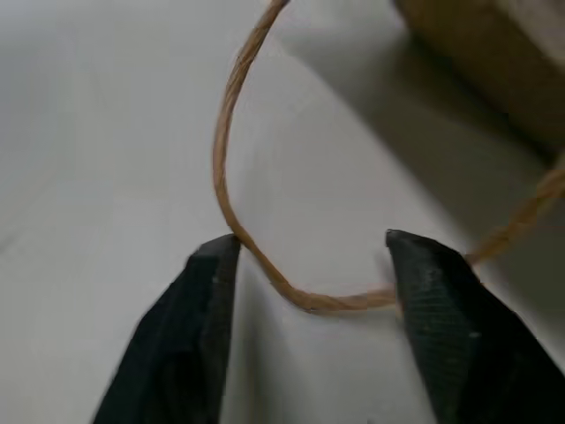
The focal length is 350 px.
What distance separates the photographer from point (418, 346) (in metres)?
0.079

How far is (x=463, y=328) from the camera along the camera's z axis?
0.207 ft

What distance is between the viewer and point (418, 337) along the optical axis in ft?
0.257

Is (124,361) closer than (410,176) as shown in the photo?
Yes

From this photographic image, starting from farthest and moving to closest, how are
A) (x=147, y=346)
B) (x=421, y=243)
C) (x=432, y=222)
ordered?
(x=432, y=222) → (x=421, y=243) → (x=147, y=346)

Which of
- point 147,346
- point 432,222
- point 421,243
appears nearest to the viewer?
point 147,346

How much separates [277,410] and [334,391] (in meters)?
0.016

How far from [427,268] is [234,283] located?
4.7 cm

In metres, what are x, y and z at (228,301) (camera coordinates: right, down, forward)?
(-0.012, 0.021, 0.082)

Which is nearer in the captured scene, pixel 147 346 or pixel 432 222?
pixel 147 346

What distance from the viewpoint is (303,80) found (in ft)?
0.559

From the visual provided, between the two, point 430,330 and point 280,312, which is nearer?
point 430,330

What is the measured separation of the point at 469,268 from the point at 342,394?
4.8 centimetres

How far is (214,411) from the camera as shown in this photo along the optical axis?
0.070 m

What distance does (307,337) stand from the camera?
4.05 inches

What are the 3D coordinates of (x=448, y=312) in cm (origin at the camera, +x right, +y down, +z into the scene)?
(3.3, 1.9, 6.7)

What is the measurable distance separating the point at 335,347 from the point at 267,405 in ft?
0.080

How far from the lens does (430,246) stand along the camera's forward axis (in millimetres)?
83

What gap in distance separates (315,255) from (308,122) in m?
0.069

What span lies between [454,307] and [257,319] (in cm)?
5.8

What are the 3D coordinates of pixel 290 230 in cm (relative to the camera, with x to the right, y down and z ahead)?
(0.5, 0.6, 12.1)

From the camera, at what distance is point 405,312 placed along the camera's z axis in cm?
8.5

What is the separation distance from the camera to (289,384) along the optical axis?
0.097m
